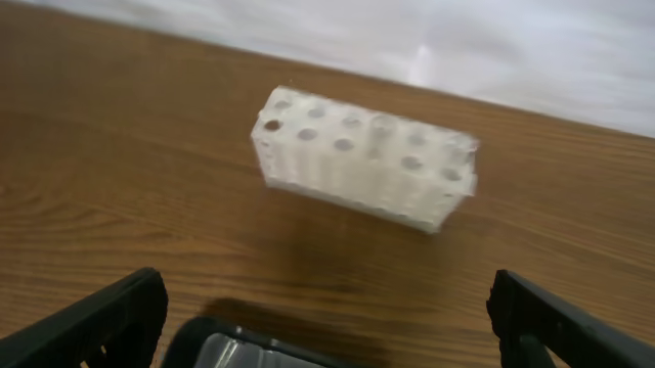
So how far away from us is pixel (404, 256) in this picture (cm)? No need to be exact.

Approximately 32 centimetres.

Hey, which is nearer the camera, pixel (312, 229) or pixel (420, 154)?

It looks like pixel (420, 154) is nearer.

Using depth, how far is the rack near (363, 153) from pixel (237, 332) (cm)? No need to be exact.

I get 18 centimetres.

what depth is the rack near (363, 153) at
(Unit: cm) No need to be exact.

I'd say 27 centimetres.

Pixel (631, 86) further away than pixel (237, 332)? Answer yes or no.

yes

Find the distance between pixel (56, 275) and the camera. (Unit: cm) No need to be exact.

31 centimetres.

Looking at this photo, what's the depth of pixel (393, 324) (cm)? No need to be exact.

It's about 29 centimetres away.

